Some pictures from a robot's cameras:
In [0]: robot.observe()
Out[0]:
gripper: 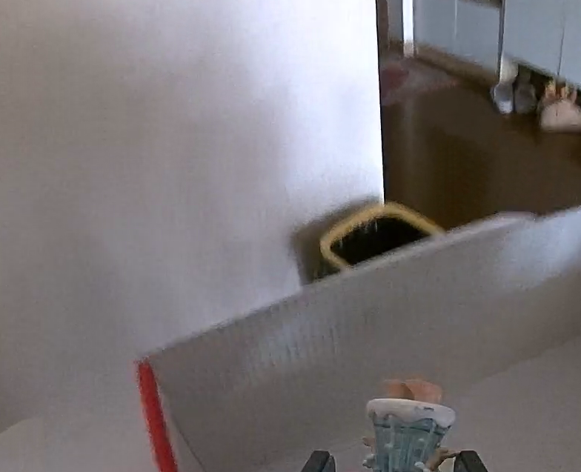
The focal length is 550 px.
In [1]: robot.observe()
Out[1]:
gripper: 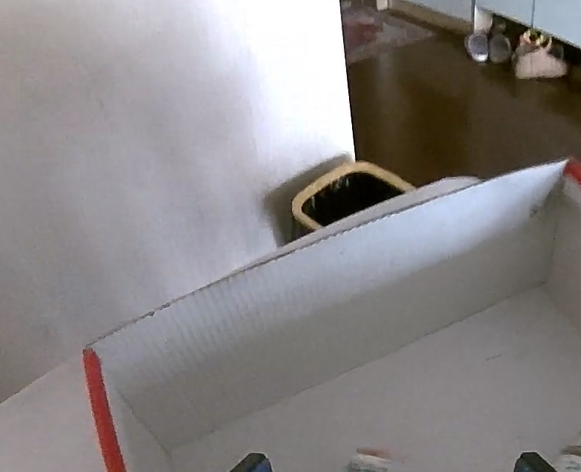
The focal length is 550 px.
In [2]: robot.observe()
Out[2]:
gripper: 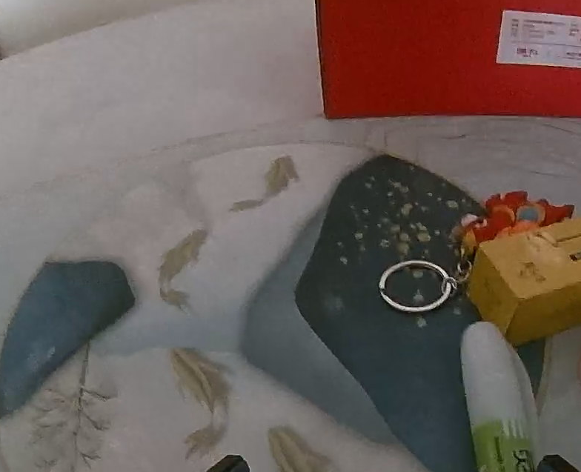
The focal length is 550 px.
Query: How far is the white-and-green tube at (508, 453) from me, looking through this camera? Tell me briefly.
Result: Looks like 14.8 cm.
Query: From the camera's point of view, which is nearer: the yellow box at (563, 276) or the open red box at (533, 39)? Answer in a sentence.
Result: Pretty sure it's the yellow box.
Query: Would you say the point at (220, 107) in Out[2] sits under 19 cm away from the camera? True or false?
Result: False.
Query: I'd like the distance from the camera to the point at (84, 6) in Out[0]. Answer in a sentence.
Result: I'd say 79.4 cm.
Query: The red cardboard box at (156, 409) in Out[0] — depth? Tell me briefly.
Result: Roughly 20.1 cm from the viewpoint.
